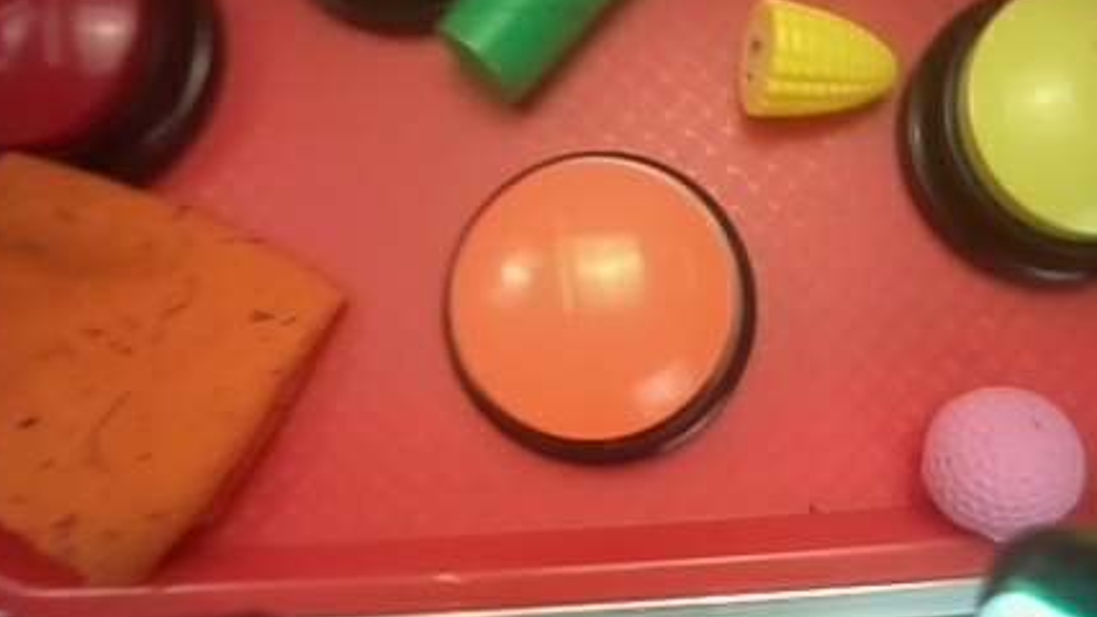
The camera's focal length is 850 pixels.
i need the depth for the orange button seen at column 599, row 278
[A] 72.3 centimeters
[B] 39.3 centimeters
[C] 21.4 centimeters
C
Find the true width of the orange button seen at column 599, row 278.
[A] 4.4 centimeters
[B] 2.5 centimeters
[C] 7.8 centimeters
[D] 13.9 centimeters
C
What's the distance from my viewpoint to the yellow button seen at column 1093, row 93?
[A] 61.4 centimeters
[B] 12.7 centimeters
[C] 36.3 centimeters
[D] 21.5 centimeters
D
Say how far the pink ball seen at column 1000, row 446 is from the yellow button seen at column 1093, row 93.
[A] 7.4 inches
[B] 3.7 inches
B
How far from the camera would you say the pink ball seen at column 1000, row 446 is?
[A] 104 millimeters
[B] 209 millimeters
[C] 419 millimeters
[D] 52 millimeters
B
